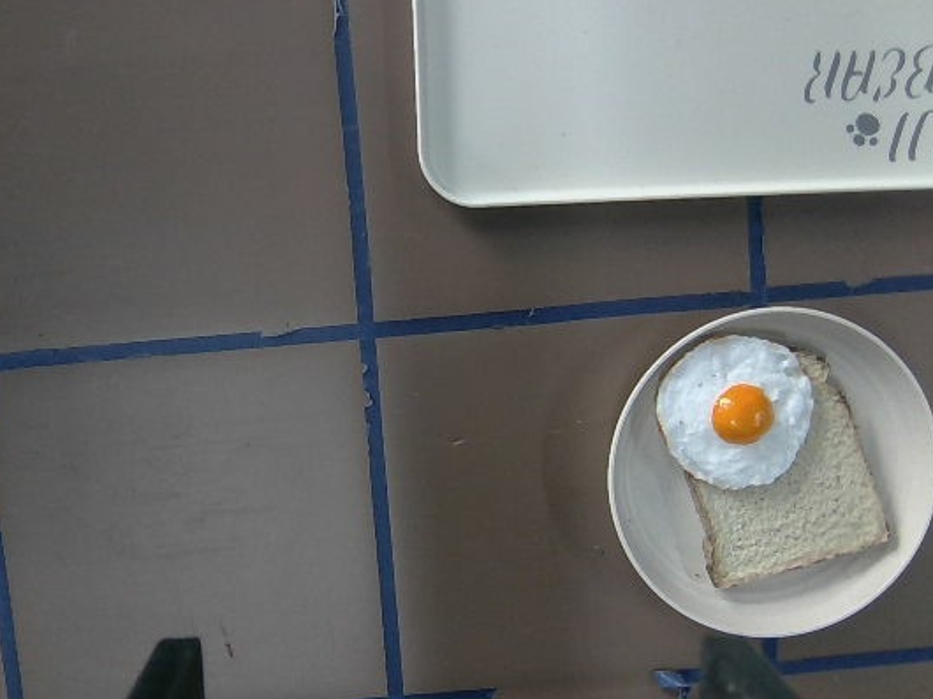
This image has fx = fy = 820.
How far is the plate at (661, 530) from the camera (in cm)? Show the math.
True span ≈ 19.8 cm
Opposite edges: (773, 309), (773, 636)
Span in pixels = 636 - 309 = 327 px
Distance = focal length * true span / span in pixels = 820 * 19.8 / 327 = 49.7 cm
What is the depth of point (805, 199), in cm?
49.4
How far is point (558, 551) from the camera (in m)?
0.511
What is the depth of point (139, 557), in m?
0.508
